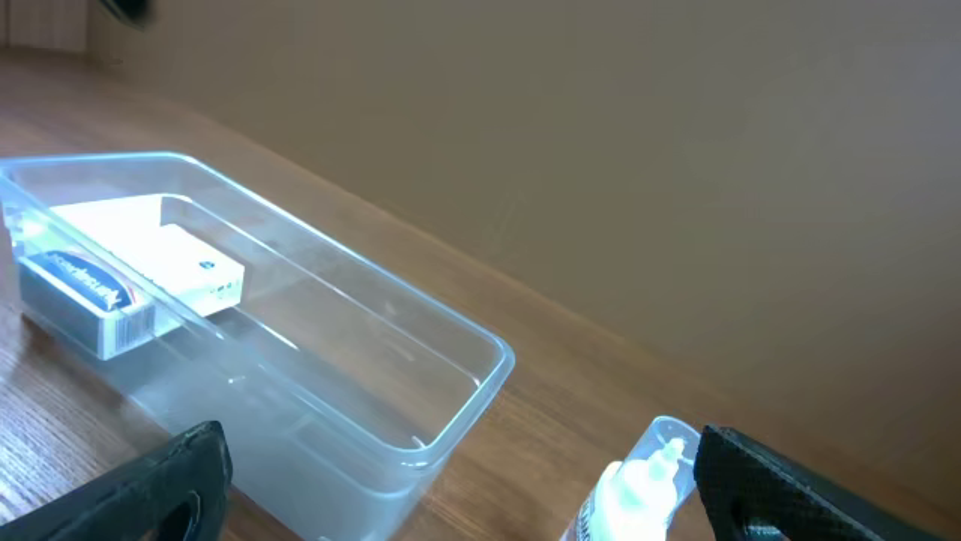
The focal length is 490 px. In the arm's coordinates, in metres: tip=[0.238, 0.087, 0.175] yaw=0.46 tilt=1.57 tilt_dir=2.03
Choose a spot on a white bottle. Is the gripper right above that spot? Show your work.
White bottle: pixel (646, 486)
Going straight down, the gripper lands: below the image
Offset right in the image ≈ 0.111 m
Offset up in the image ≈ 0.088 m
Image right, in the arm's axes = (cos(yaw), sin(yaw)) = (cos(0.46), sin(0.46)) = (0.896, 0.444)
Image up, in the arm's axes = (-sin(yaw), cos(yaw)) = (-0.444, 0.896)
Move = offset right × image right + offset up × image up = 0.111 × (0.896, 0.444) + 0.088 × (-0.444, 0.896) = (0.060, 0.128) m
New position = tip + move = (0.238, 0.087) + (0.060, 0.128) = (0.298, 0.215) m
Length of the move = √(0.060² + 0.128²) = 0.141 m
Lined up (within 0.02 m)? 0.141 ≥ 0.02, so no
